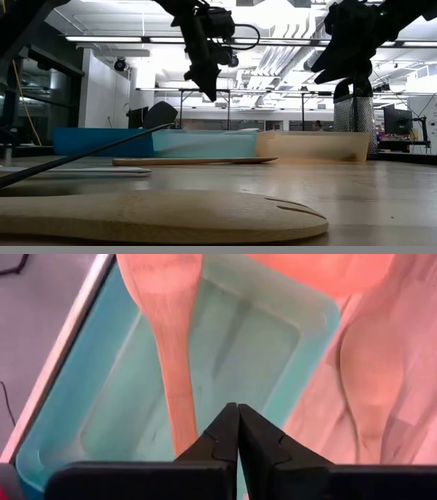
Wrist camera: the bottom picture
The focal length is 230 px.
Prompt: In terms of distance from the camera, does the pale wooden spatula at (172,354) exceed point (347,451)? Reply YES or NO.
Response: NO.

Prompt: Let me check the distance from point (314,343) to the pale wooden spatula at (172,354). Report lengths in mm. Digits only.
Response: 150

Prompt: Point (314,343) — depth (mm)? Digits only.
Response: 245

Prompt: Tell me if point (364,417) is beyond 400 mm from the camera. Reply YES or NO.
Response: NO.

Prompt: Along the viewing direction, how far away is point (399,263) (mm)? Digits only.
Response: 241

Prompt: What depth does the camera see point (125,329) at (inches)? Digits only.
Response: 9.9

